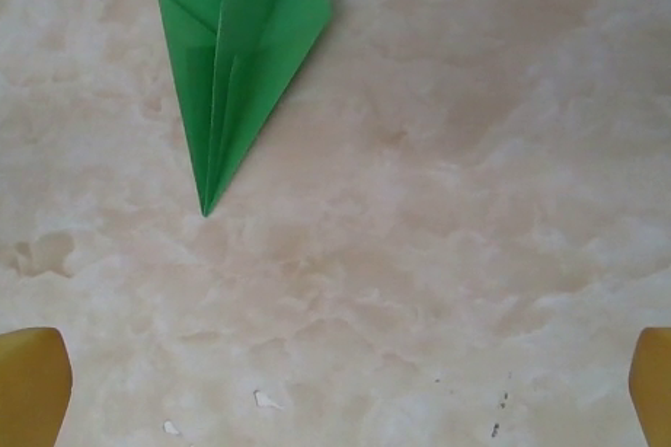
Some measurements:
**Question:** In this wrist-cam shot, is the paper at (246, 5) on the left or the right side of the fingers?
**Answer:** Going by the photo, left.

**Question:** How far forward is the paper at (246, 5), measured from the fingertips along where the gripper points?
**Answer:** Still 271 mm.

